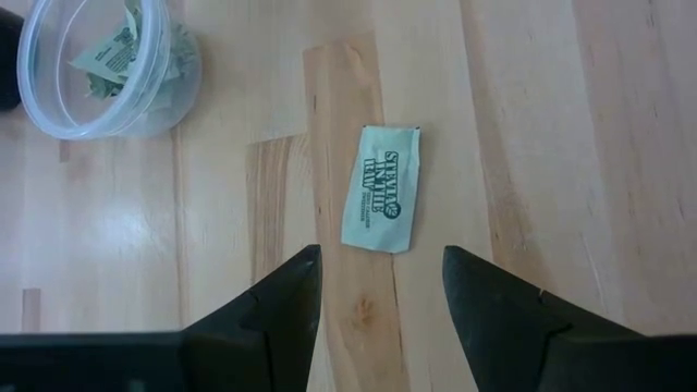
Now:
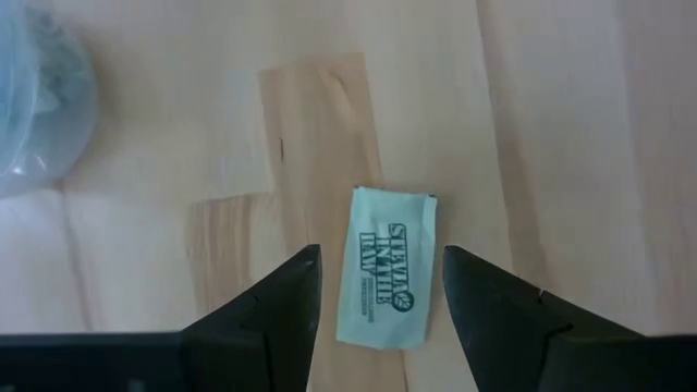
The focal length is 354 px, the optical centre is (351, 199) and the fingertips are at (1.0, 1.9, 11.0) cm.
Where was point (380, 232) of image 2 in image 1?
[379, 158]
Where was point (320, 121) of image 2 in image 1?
[342, 80]
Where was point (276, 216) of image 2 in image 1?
[307, 150]
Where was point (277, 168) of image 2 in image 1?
[310, 116]
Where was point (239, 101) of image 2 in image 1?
[289, 71]
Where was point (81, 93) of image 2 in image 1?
[192, 68]
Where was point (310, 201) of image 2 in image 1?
[331, 138]
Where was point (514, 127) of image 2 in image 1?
[485, 77]
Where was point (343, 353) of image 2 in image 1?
[346, 253]
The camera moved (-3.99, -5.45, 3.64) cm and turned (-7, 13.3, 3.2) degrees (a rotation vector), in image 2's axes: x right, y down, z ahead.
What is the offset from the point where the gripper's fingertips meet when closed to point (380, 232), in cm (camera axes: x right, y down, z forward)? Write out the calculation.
Match in image 1: (379, 158)
Lens distortion: small
Without the rotation = (379, 158) rotated by (7, -13.3, -3.2) degrees = (292, 113)
Disparity in y = 113 − 232 = -119 px
Pixels from centre = 113 − 199 = -86 px
Depth = (focal length × move down − pixels from centre × move ahead) ÷ disparity = (354 × (-5.45) − (-86) × 3.64) ÷ (-119) = (-1929.3 − (-313.04)) ÷ (-119) = -1616.26 ÷ (-119) = 13.6 cm
Right of the camera = (x − centre x) × depth ÷ focal length = (380 − 351) × 13.6 ÷ 354 = 1.1 cm
Down from the camera = (y − centre y) × depth ÷ focal length = (232 − 199) × 13.6 ÷ 354 = 1.3 cm
Offset = (right, down, depth) − fingertips = (1.1, 1.3, 13.6) − (1.0, 1.9, 11.0) = (0.1, -0.6, 2.6) cm
Would the fingertips close on that exact spot? no
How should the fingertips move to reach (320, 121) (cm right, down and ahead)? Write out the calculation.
Match in image 1: (342, 80)
Lens distortion: small
Without the rotation = (342, 80) rotated by (7, -13.3, -3.2) degrees = (246, 27)
Disparity in y = 27 − 121 = -94 px
Pixels from centre = 27 − 199 = -172 px
Depth = (focal length × move down − pixels from centre × move ahead) ÷ disparity = (354 × (-5.45) − (-172) × 3.64) ÷ (-94) = (-1929.3 − (-626.08)) ÷ (-94) = -1303.22 ÷ (-94) = 13.9 cm
Right of the camera = (x − centre x) × depth ÷ focal length = (320 − 351) × 13.9 ÷ 354 = -1.2 cm
Down from the camera = (y − centre y) × depth ÷ focal length = (121 − 199) × 13.9 ÷ 354 = -3.1 cm
Offset = (right, down, depth) − fingertips = (-1.2, -3.1, 13.9) − (1.0, 1.9, 11.0) = (-2.2, -5.0, 2.9) cm
Would the fingertips close on that exact spot? no
